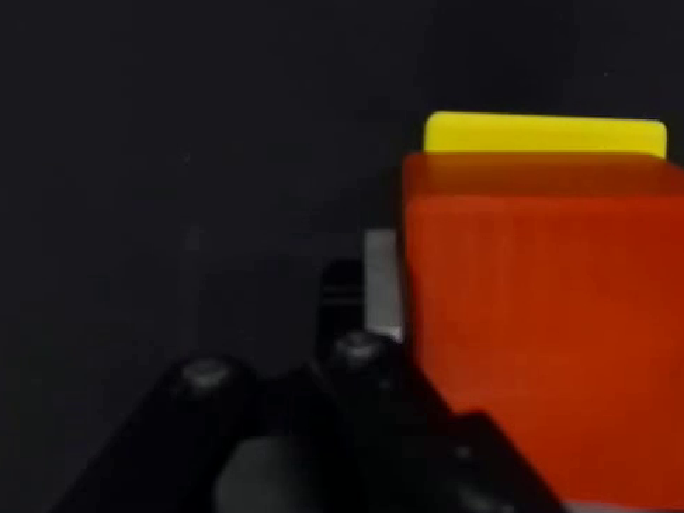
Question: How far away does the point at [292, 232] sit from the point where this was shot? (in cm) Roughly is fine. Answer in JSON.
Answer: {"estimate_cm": 33}

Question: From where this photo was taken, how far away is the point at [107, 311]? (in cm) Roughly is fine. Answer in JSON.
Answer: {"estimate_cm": 34}

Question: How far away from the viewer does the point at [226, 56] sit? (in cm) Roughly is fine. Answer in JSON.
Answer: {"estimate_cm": 32}

